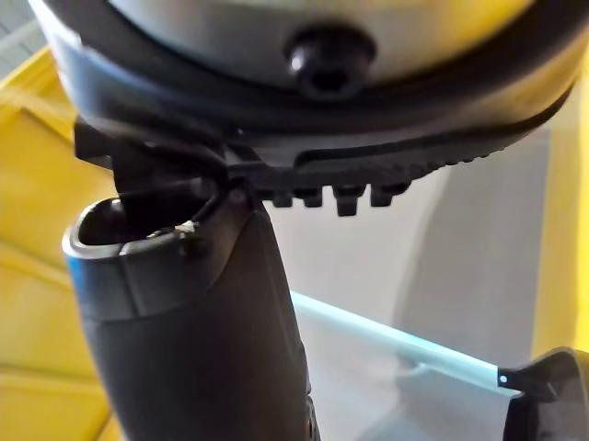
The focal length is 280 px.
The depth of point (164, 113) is 0.058 m.
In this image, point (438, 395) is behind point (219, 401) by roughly 0.120 m.
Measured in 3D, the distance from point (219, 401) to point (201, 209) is 0.050 m.
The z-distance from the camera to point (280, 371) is 0.081 m.
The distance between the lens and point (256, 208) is 0.078 m.
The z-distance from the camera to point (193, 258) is 0.063 m.
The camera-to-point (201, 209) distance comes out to 0.069 m.
